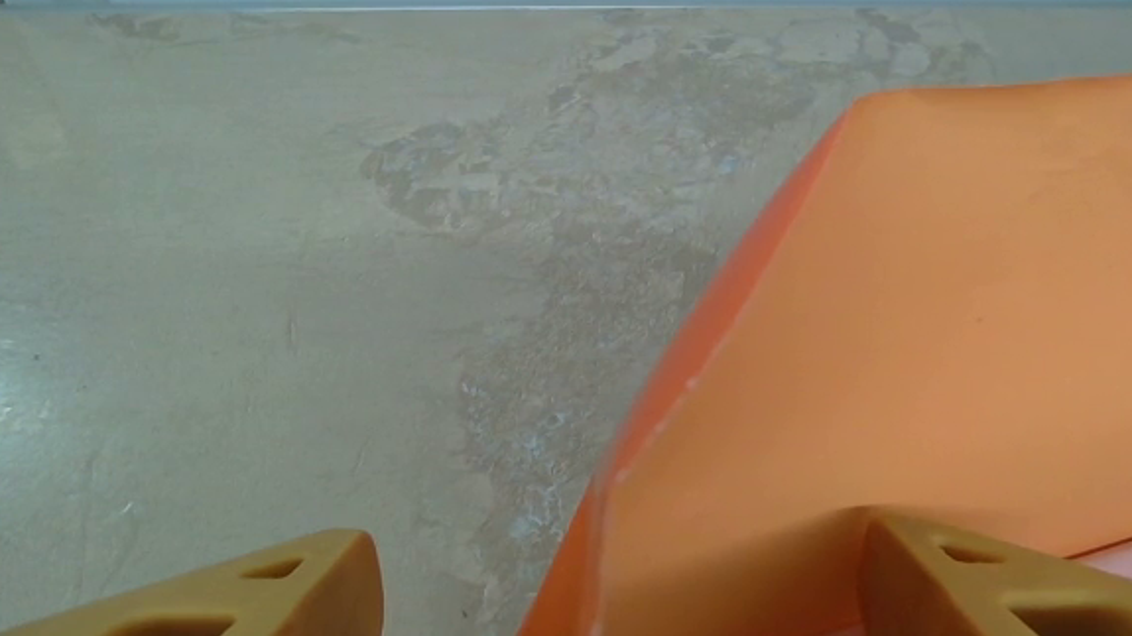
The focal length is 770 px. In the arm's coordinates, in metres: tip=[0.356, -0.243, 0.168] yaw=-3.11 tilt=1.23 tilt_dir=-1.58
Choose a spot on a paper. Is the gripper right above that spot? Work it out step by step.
Paper: pixel (971, 363)
Going straight down, the gripper lands at: (614, 556)
Gap right in the image ≈ 0.039 m
Gap up in the image ≈ 0.015 m
Image right, in the arm's axes = (cos(yaw), sin(yaw)) = (cos(-3.11), sin(-3.11)) = (-1.000, -0.032)
Image up, in the arm's axes = (-sin(yaw), cos(yaw)) = (0.032, -1.000)
Move = gap right · image right + gap up · image up = 0.039 · (-1.000, -0.032) + 0.015 · (0.032, -1.000) = (-0.039, -0.016) m
Goal = tip + move = (0.356, -0.243) + (-0.039, -0.016) = (0.317, -0.259) m
Distance to move = √((-0.039)² + (-0.016)²) = 0.042 m
Lined up (within 0.02 m)? 0.042 ≥ 0.02, so no
